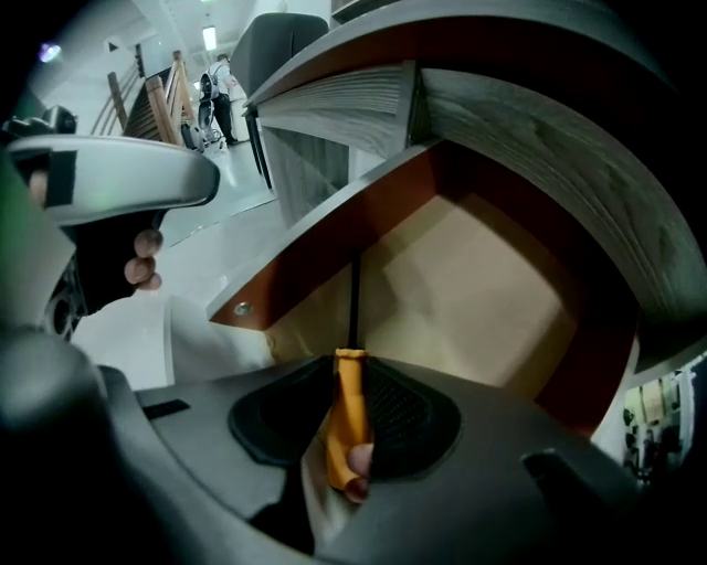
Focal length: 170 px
How far would I have to move to get from the screwdriver at pixel [350, 414] to the spot at [349, 234] in a straight line? Round it. Reply in plain English.
The screwdriver at pixel [350, 414] and the spot at [349, 234] sit about 12 centimeters from each other.
I want to know how far the spot at [341, 275] is from the camera. Round it. Reply in plain English.
In camera coordinates, the spot at [341, 275] has a depth of 13 centimeters.
Give the depth of the spot at [272, 277] relative to the camera. Round it. Reply in plain English.
Relative to the camera, the spot at [272, 277] sits at a depth of 10 centimeters.
what depth is the spot at [215, 241] at
Round it. Reply in plain English.
The camera's distance to the spot at [215, 241] comes out to 62 centimeters.
Range to the screwdriver at pixel [350, 414]? Round it. Reply in plain English.
From the viewpoint of this photo, the screwdriver at pixel [350, 414] is 9 centimeters away.
What is the direct line distance between the spot at [360, 400] and the spot at [341, 275]? Round it. Reply in plain English.
Measured in 3D, the distance from the spot at [360, 400] to the spot at [341, 275] is 9 centimeters.
